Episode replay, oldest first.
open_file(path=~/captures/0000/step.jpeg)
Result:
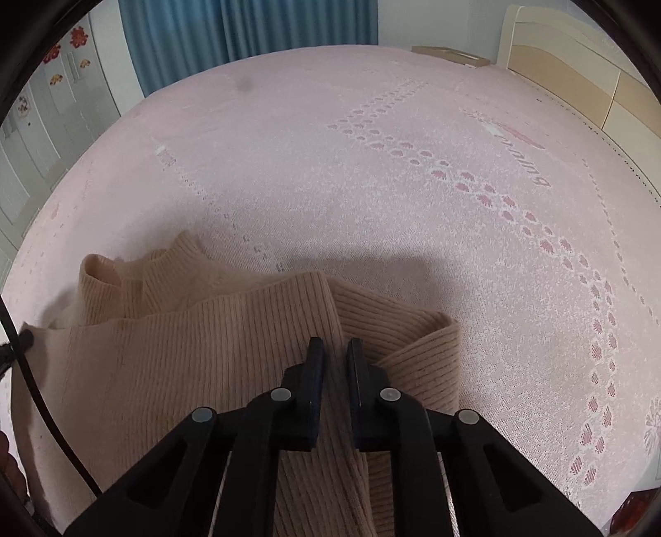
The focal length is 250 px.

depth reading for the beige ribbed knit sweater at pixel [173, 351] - 12 centimetres
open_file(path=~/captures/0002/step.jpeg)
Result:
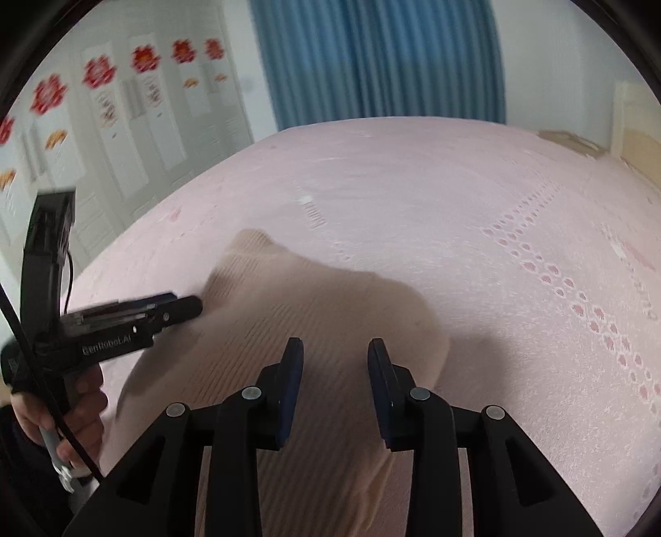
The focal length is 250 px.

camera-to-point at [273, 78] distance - 154 centimetres
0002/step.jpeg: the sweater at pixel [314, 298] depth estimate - 17 centimetres
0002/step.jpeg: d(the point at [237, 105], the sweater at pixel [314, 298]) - 247 centimetres
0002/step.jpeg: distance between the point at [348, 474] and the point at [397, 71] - 200 centimetres
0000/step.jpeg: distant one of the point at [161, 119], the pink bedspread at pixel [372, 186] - the point at [161, 119]
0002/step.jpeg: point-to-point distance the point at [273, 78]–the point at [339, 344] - 226 centimetres
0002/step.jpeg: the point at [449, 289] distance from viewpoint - 22 centimetres
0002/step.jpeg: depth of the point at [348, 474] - 9 centimetres
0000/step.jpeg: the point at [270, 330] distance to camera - 13 centimetres
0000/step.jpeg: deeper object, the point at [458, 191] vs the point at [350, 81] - the point at [350, 81]
